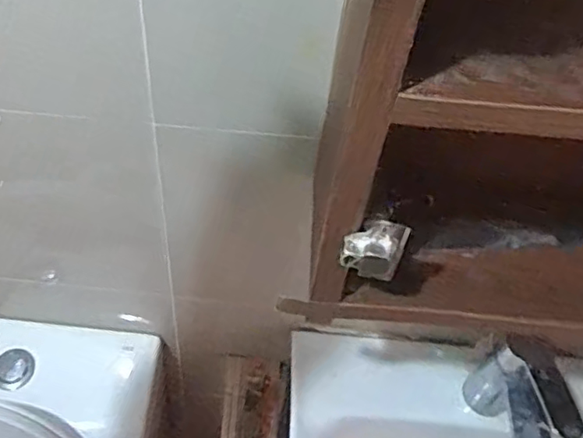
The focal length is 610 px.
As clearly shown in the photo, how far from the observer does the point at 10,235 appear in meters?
0.833

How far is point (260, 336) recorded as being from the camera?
881 millimetres

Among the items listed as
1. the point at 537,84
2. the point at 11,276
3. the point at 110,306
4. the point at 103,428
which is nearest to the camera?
the point at 537,84

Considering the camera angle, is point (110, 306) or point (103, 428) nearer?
point (103, 428)

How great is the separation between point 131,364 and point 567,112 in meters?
0.641

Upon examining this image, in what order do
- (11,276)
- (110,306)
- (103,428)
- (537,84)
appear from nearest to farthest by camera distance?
1. (537,84)
2. (103,428)
3. (11,276)
4. (110,306)

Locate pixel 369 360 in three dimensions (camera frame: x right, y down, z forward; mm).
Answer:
(91, 170, 775)

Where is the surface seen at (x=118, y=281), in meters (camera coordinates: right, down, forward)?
(-0.271, 0.095, 0.934)

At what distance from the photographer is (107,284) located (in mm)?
924

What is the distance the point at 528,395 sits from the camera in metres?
0.660

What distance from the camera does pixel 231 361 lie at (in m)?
0.890

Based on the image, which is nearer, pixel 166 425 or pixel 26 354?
pixel 26 354

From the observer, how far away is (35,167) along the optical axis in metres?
0.830

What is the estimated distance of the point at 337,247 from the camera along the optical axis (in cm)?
41.5

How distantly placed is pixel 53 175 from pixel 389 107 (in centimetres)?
66.0

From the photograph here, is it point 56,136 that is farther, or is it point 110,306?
point 110,306

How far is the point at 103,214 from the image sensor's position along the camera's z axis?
90.4 cm

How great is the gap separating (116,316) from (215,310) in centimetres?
18.0

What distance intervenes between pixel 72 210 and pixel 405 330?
0.498 meters

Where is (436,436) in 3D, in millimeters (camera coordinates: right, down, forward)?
(193, 294, 882)

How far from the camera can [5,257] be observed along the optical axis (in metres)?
0.833

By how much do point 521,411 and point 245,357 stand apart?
371 mm

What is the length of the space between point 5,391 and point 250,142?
0.461 meters
